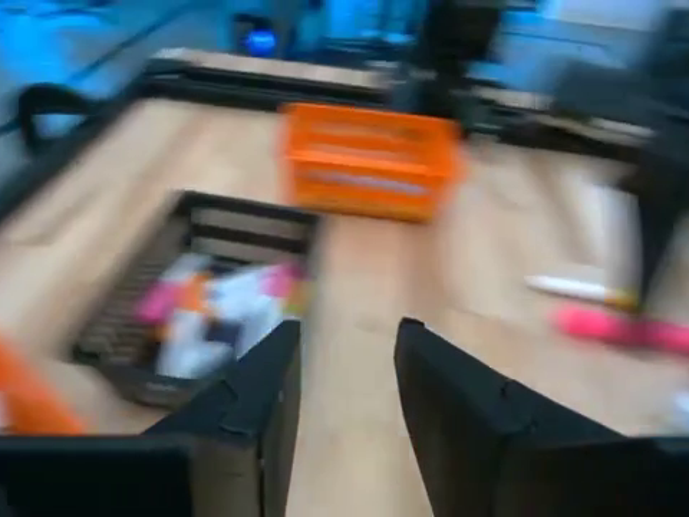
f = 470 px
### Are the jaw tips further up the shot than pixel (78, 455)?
yes

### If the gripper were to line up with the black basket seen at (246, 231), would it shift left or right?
left

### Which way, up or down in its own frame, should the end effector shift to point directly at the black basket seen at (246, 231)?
down

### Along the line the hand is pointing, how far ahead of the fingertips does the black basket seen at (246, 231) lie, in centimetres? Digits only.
22.8

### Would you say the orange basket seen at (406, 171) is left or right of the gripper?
right

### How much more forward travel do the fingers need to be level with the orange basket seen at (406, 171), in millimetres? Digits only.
283

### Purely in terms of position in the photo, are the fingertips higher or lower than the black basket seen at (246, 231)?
lower

